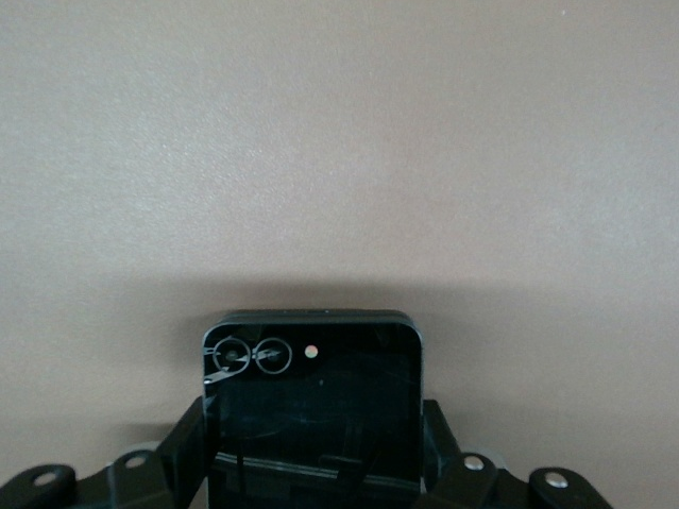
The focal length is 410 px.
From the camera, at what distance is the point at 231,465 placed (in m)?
0.13

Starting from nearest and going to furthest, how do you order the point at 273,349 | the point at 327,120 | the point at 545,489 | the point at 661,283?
the point at 545,489
the point at 273,349
the point at 327,120
the point at 661,283

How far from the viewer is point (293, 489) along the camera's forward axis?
0.430 ft

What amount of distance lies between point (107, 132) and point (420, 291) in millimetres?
123

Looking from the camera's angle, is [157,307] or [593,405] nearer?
[157,307]

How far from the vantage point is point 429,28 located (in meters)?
0.15

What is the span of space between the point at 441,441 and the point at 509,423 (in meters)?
0.06

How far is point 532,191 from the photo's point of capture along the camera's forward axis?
0.16 m

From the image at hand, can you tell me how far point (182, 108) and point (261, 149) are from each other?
0.098 ft

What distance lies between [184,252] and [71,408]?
0.07 meters

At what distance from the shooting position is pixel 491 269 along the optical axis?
0.523ft

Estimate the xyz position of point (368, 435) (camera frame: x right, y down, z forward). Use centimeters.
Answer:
(0.9, 5.8, 13.1)

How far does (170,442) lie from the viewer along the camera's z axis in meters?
0.12

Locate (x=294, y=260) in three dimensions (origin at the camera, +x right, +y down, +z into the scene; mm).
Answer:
(-16, 2, 149)

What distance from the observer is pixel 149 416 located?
0.14m

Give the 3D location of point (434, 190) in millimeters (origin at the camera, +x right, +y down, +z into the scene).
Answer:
(36, -24, 155)

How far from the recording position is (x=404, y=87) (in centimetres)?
15.2

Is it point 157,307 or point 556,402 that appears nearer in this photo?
point 157,307

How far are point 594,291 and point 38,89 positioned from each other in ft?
0.71

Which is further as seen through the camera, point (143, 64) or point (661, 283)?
point (661, 283)

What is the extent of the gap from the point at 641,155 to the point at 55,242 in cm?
22.3

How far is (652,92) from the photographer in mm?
165

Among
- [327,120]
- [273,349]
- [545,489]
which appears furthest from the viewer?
[327,120]
